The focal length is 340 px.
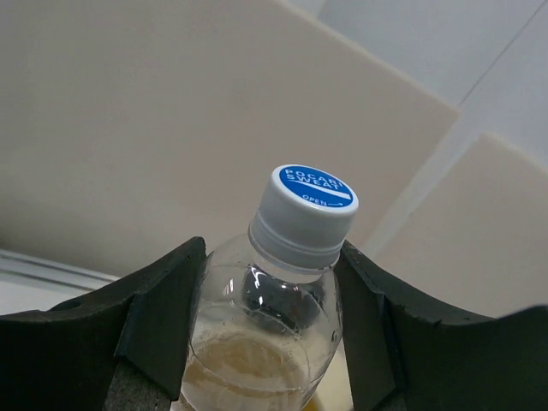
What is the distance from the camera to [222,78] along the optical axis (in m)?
0.49

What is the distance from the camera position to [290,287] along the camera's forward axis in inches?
4.63

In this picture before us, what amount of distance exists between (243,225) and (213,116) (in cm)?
22.3

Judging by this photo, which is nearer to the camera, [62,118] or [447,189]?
[62,118]

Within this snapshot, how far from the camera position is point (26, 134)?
19.55 inches

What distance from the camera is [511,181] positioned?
0.50 meters

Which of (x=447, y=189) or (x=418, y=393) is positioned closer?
(x=418, y=393)

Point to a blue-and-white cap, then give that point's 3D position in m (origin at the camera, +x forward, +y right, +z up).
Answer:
(312, 201), at (0.100, 0.009, 0.000)

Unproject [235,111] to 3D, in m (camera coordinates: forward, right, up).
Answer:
(0.523, -0.073, 0.142)

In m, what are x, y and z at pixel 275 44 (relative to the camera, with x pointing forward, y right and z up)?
(0.476, -0.009, 0.225)

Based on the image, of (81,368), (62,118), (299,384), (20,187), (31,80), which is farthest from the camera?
(20,187)

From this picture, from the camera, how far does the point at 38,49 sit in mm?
436

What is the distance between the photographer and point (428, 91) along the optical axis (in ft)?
1.86

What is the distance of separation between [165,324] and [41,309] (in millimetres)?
565

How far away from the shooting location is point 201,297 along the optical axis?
0.423ft

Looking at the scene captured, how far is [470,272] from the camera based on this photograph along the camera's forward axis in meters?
0.51

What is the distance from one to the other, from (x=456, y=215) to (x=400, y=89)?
0.764ft

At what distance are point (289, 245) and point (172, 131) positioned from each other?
0.47m
